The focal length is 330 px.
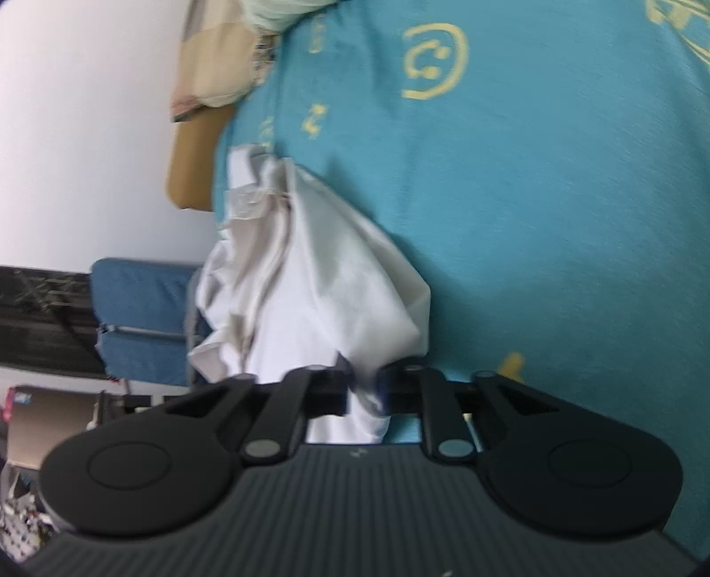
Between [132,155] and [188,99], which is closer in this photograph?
[188,99]

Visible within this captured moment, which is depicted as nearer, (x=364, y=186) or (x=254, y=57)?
(x=364, y=186)

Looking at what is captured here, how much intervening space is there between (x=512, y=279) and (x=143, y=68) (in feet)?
4.046

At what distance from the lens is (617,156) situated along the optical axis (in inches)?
3.83

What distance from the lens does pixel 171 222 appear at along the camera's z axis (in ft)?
3.836

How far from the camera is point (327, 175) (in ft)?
0.965

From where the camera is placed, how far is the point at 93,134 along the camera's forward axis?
815 mm

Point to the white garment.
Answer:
(319, 288)

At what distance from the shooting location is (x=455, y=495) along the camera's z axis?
1.71 inches

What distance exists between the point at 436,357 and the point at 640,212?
0.118m

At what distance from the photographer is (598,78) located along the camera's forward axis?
0.100 metres

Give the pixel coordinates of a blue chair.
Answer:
[142,319]

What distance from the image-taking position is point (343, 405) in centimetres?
9.4

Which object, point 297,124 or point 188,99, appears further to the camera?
point 188,99

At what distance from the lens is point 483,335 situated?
0.142 metres

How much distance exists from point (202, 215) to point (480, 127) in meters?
1.271

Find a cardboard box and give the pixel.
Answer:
[49, 422]

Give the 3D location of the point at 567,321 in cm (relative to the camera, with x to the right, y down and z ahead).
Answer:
(8.1, 1.9, 11.1)

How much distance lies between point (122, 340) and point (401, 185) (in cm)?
170.0

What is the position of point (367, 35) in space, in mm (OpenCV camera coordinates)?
(6, -248, 280)
